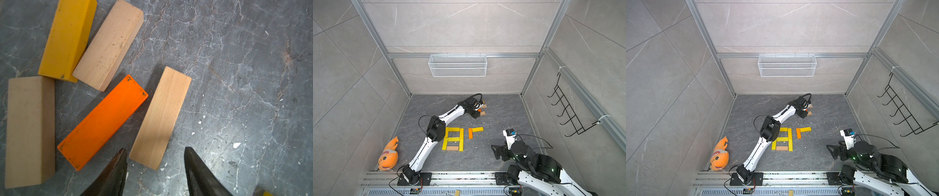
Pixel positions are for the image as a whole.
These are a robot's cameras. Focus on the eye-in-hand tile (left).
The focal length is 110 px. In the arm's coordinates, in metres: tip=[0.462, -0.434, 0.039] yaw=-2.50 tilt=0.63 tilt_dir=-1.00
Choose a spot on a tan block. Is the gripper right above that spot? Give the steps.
Tan block: pixel (160, 116)
Where the gripper would land: (155, 153)
Offset right in the image ≈ 0.005 m
Offset up in the image ≈ 0.031 m
Image right, in the arm's axes = (cos(yaw), sin(yaw)) = (cos(-2.50), sin(-2.50)) = (-0.801, -0.598)
Image up, in the arm's axes = (-sin(yaw), cos(yaw)) = (0.598, -0.801)
Move = offset right * image right + offset up * image up = 0.005 * (-0.801, -0.598) + 0.031 * (0.598, -0.801) = (0.015, -0.028) m
New position = tip + move = (0.462, -0.434) + (0.015, -0.028) = (0.477, -0.462) m
Distance to move = sqrt(0.015^2 + (-0.028)^2) = 0.032 m
Lined up (within 0.02 m)? 0.032 >= 0.02, so no
